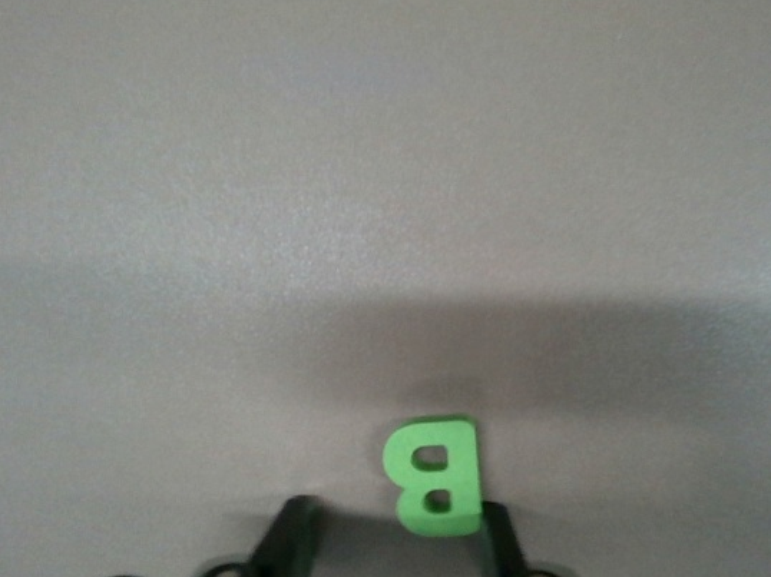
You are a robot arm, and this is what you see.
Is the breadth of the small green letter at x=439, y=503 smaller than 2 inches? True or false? True.
